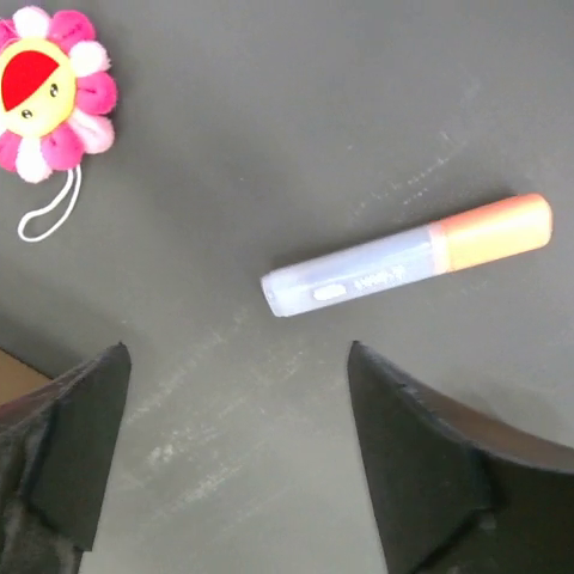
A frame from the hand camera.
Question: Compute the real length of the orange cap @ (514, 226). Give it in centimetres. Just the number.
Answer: 4.1

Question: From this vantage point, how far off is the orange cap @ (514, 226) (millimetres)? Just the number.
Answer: 182

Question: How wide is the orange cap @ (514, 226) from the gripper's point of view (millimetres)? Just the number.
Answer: 22

